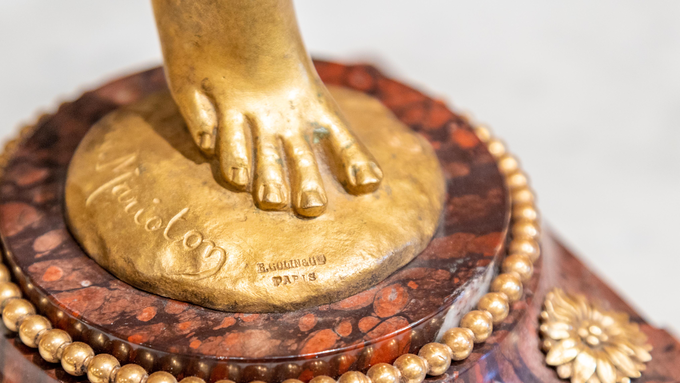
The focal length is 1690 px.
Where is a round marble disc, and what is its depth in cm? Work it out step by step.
Location: (253, 335)
Endpoints: (9, 256), (500, 256)
Span in pixels = 500 − 9 = 491 px
Actual span ≈ 13.0 cm
Distance from the camera = focal length × actual span / span in pixels = 1690 × 13.0 / 491 = 44.7 cm
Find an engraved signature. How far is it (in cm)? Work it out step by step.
Location: (147, 218)
Endpoints: (97, 161), (216, 273)
Span in pixels = √((216 − 97)² + (273 − 161)²) = 163 px
Actual span ≈ 4.3 cm
Distance from the camera = focal length × actual span / span in pixels = 1690 × 4.3 / 163 = 44.6 cm
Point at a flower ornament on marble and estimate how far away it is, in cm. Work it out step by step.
Location: (591, 343)
Endpoints: (541, 313), (641, 372)
Span in pixels = √((641 − 541)² + (372 − 313)²) = 116 px
Actual span ≈ 3.2 cm
Distance from the camera = focal length × actual span / span in pixels = 1690 × 3.2 / 116 = 46.6 cm
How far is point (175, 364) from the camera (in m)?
0.433
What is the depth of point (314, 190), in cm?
43.9
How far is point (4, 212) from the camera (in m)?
0.473
